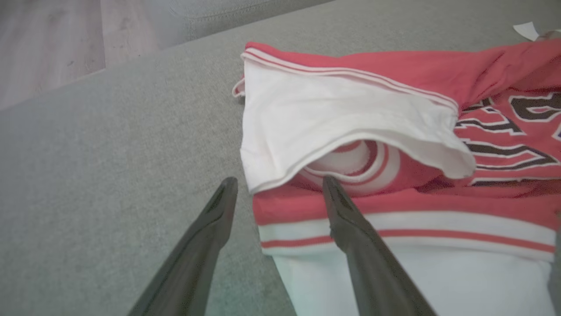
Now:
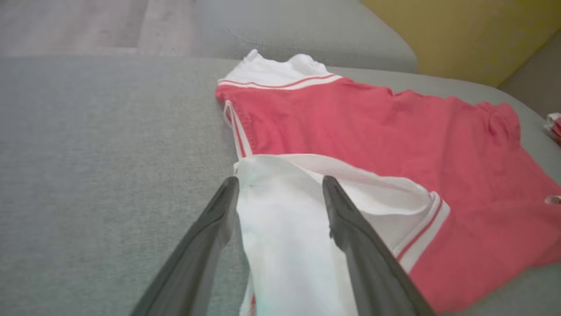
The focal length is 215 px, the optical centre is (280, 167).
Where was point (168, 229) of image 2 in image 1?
[139, 257]
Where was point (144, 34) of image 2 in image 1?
[108, 50]
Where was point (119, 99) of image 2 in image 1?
[66, 131]
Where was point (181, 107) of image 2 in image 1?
[129, 116]
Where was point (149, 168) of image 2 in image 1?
[108, 196]
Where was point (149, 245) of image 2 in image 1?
[123, 280]
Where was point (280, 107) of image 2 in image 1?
moved
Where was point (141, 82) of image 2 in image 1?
[85, 104]
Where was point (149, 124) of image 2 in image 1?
[99, 148]
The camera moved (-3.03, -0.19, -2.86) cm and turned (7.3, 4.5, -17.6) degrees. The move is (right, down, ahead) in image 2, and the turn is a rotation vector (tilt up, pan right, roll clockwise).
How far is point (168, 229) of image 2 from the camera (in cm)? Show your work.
Match in image 1: (139, 257)
Lens distortion: small
With the camera's turn undone = (139, 257) rotated by (-7.3, -4.5, 17.6) degrees = (77, 241)
Disparity in x = 77 - 168 = -91 px
Pixels from centre = 77 - 280 = -203 px
Depth = (focal length * move right - pixels from centre * move ahead) / disparity = (215 * (-3.03) - (-203) * (-2.86)) / (-91) = (-651.45 - 580.58) / (-91) = -1232.03 / (-91) = 13.5 cm
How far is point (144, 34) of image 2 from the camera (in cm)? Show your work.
Match in image 1: (108, 50)
Lens distortion: too large to triangulate
Depth: about 96.2 cm
